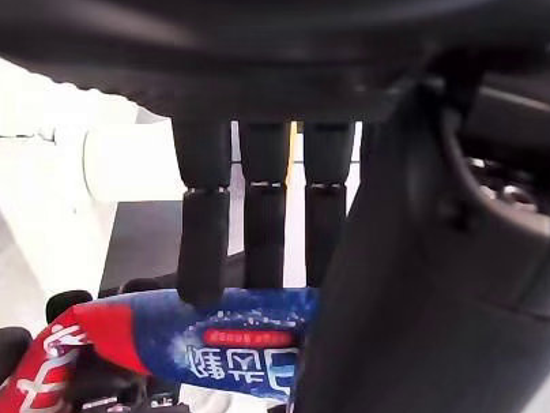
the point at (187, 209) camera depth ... 134 millimeters
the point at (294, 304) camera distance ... 113 millimeters
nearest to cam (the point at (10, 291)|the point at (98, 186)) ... the point at (10, 291)
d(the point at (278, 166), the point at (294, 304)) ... 46 millimeters
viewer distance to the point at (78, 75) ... 66 millimeters
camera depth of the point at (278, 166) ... 136 millimeters
